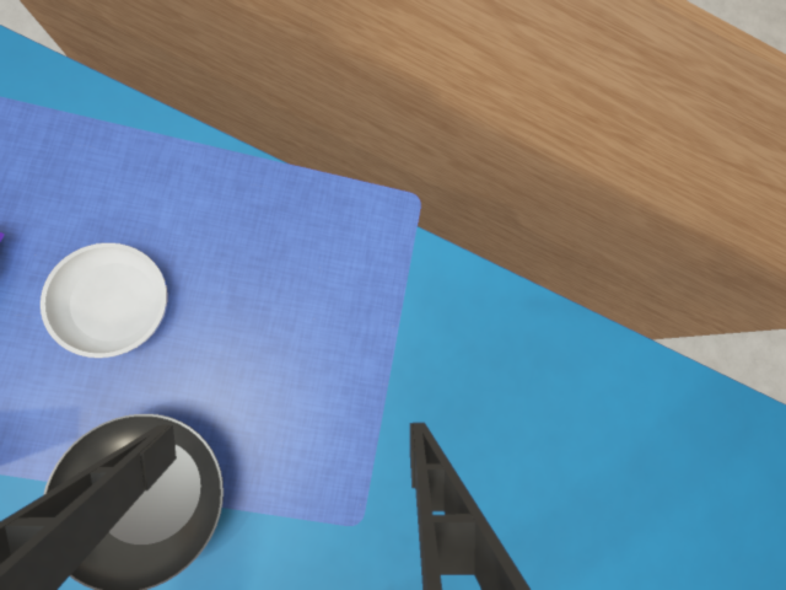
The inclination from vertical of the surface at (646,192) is 0 deg.
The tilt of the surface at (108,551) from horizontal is 36 deg.
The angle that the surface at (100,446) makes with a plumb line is 49 deg.
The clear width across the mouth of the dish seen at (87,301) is 5 inches.
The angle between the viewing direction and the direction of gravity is 12 deg.
